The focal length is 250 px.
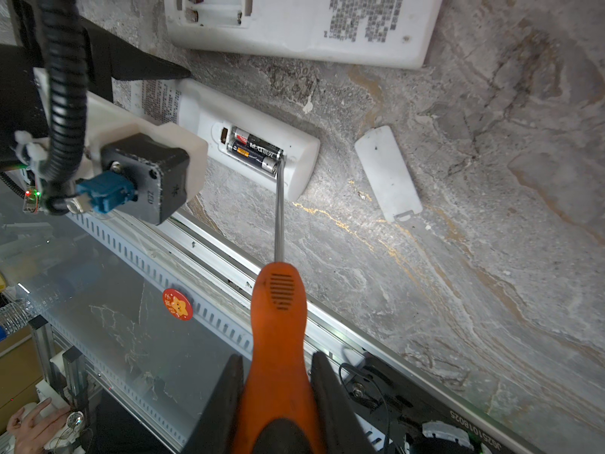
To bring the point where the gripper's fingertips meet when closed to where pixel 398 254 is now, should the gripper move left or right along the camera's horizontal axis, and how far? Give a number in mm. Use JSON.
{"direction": "right", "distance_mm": 86}

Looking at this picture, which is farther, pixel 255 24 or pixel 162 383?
pixel 162 383

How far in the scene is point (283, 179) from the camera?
6.76 inches

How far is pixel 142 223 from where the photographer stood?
0.30 metres

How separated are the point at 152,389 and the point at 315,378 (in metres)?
0.54

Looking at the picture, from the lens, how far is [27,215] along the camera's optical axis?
15.56 inches

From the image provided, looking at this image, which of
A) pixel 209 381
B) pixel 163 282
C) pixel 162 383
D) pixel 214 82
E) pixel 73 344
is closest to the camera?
pixel 214 82

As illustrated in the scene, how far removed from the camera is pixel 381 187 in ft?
0.61

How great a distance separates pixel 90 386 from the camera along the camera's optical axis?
0.62 m

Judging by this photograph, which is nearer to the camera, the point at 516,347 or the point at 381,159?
the point at 381,159

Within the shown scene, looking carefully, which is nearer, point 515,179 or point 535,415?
point 515,179

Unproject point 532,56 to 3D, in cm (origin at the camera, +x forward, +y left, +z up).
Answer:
(14.5, -11.7, 8.3)

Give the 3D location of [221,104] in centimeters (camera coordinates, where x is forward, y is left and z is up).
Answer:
(18.8, 6.4, 8.8)

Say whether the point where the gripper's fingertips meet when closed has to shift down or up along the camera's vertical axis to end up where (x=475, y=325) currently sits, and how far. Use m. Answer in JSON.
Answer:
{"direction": "down", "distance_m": 0.021}

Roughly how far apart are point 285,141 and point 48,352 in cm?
84.6

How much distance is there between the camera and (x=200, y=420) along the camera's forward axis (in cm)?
6.3

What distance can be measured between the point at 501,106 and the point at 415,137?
0.04 metres

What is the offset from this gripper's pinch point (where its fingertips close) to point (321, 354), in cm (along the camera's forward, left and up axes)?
(-0.2, -1.9, 0.7)

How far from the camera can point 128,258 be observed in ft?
1.09

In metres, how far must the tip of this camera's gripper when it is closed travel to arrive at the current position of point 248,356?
0.25

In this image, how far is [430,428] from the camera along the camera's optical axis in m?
0.24

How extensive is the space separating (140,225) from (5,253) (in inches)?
19.68

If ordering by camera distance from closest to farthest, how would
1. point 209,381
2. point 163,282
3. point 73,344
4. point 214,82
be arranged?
point 214,82, point 163,282, point 209,381, point 73,344

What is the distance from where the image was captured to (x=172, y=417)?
18.50 inches

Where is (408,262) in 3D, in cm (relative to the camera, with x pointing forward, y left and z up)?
(20.7, -8.0, -2.6)

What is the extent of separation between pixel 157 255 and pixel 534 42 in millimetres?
363

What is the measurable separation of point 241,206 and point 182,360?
285 mm
